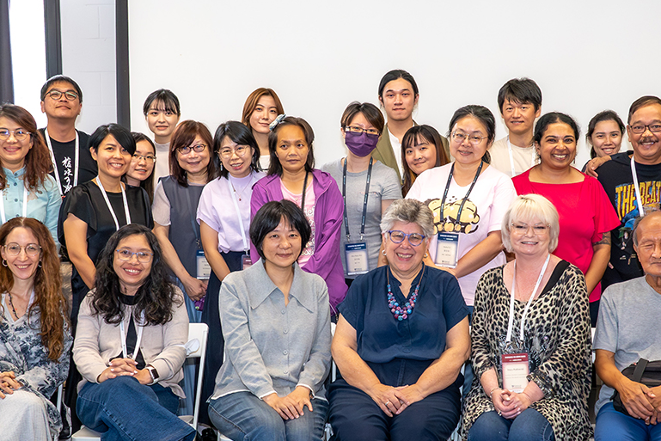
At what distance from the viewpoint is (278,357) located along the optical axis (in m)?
3.08

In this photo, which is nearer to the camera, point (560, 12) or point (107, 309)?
point (107, 309)

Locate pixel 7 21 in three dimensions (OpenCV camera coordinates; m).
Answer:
(-2.11, -1.29, 5.70)

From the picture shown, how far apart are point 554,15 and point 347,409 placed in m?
3.37

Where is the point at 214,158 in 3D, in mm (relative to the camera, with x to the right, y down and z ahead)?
(-528, -281, 3955)

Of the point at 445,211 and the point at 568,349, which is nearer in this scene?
the point at 568,349

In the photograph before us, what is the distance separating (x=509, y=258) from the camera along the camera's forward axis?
3382mm

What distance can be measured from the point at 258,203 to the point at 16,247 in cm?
101

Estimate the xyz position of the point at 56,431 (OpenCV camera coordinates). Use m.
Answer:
(-0.96, 0.74, 3.01)

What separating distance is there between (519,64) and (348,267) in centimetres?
233

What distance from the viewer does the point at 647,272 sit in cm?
294

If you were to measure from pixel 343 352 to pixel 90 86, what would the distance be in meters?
3.51

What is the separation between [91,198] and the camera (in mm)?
3665

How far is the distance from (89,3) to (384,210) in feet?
10.2

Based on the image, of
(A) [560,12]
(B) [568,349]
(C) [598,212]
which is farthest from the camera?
(A) [560,12]

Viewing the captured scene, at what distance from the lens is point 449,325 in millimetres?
3056

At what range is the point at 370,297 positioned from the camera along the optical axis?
3083 millimetres

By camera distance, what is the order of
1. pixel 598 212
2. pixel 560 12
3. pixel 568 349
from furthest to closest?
pixel 560 12 > pixel 598 212 > pixel 568 349

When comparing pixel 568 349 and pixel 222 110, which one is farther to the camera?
pixel 222 110

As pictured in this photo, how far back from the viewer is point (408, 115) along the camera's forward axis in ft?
13.4

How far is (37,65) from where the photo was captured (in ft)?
19.4

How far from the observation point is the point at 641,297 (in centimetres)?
296

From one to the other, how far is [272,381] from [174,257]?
3.28ft
